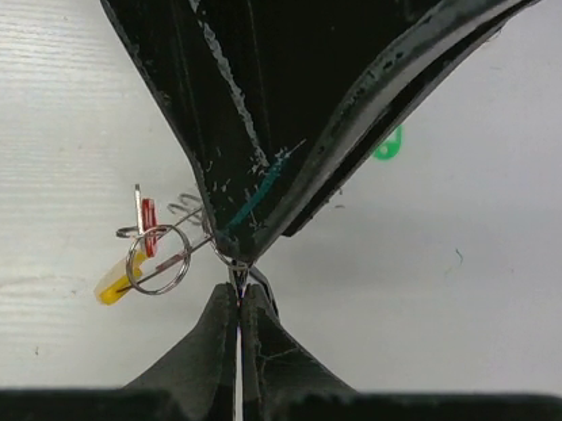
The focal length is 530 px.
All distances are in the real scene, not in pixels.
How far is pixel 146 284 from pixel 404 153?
176 millimetres

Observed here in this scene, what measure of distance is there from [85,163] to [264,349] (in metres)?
0.227

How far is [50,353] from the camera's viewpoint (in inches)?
11.39

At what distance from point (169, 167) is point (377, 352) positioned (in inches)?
6.87

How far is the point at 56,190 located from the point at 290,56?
0.230 m

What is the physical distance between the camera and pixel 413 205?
1.113ft

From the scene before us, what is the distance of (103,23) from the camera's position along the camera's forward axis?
11.33 inches

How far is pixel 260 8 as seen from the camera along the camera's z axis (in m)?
0.094

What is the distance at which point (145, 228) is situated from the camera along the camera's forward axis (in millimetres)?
298

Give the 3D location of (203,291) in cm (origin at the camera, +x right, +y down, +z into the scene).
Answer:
(-4.6, 4.8, 30.8)

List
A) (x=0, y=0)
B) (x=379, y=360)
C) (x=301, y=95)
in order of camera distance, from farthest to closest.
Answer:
(x=379, y=360) → (x=0, y=0) → (x=301, y=95)

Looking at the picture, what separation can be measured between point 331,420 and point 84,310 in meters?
0.287

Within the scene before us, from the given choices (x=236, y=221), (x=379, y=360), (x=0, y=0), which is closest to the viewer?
(x=236, y=221)

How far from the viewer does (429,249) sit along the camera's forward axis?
344 millimetres

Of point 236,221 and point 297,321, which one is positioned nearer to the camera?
point 236,221

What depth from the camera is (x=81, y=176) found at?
0.289m

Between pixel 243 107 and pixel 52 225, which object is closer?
pixel 243 107

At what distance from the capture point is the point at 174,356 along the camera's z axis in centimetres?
9.1

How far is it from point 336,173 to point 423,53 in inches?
2.36

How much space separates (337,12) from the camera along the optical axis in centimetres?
8.3

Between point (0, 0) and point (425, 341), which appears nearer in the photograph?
point (0, 0)

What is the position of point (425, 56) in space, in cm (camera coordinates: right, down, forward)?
(1.9, -2.1, 7.4)

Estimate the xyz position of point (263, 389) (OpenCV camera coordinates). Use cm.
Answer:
(-0.3, 2.6, 7.6)
